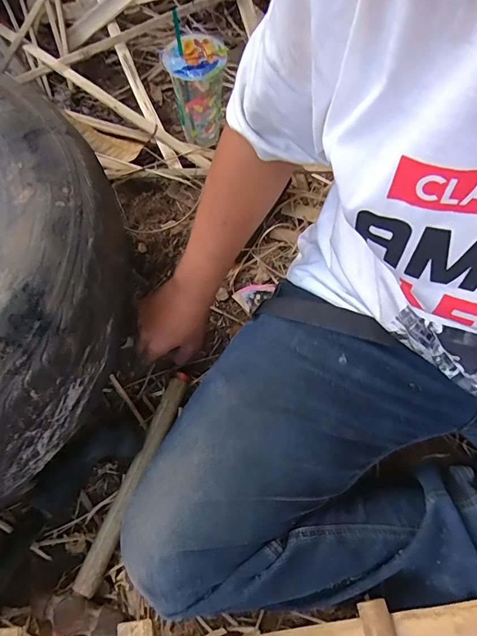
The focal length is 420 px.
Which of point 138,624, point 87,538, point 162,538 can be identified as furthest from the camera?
point 87,538

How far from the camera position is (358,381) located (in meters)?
0.415

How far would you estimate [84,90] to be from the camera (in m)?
0.763

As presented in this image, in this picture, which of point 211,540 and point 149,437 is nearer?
point 211,540

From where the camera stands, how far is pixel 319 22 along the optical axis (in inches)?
9.12

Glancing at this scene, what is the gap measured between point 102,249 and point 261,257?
0.939 ft

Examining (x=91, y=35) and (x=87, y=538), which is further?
(x=91, y=35)

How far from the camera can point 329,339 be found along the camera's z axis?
0.430m

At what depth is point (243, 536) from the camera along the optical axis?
351 millimetres

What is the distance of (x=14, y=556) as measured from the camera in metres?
0.447

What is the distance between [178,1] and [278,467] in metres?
0.988

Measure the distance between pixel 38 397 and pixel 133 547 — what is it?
0.153 metres

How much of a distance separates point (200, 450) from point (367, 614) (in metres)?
0.234

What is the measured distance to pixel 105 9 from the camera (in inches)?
30.75

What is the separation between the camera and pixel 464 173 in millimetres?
226

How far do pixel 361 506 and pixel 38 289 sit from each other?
37.6 centimetres

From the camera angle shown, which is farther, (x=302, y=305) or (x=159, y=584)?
(x=302, y=305)

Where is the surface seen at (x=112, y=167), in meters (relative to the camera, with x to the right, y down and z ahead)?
(-0.207, -0.246, 0.690)

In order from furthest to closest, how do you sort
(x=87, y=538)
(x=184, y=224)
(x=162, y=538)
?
(x=184, y=224)
(x=87, y=538)
(x=162, y=538)

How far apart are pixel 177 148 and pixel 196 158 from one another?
0.118ft

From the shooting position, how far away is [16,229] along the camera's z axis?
0.407 metres

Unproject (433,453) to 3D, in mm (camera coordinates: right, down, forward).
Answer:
(243, 169, 525)

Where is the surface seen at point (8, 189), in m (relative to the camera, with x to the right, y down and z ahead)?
(-0.236, -0.132, 0.429)
